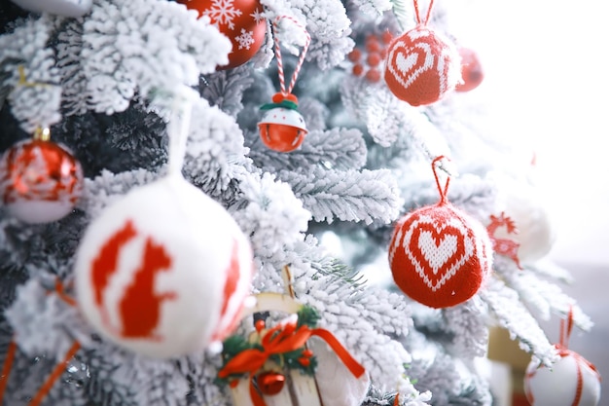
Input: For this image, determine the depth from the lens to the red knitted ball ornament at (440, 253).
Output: 0.589 metres
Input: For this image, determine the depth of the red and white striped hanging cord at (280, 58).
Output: 0.593 metres
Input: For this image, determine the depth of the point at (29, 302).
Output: 0.460 metres
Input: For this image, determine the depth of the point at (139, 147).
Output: 0.594 metres
